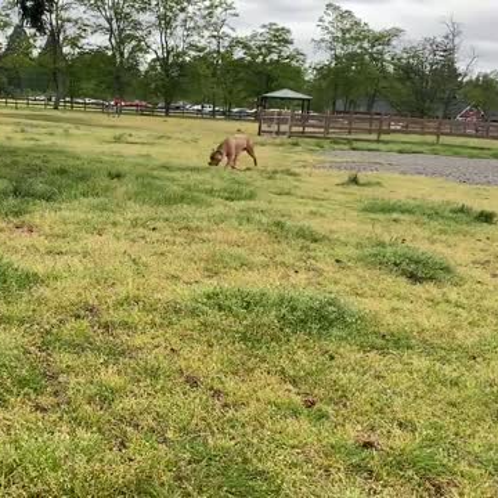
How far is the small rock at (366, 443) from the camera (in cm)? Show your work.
Endpoints: (355, 441), (381, 444)
Real size ≈ 12.3 cm
Size in the image = √((381 − 355)² + (444 − 441)²) = 26 px
Focal length ≈ 700 px
Distance = focal length × real size / size in the image = 700 × 12.3 / 26 = 331.2 cm
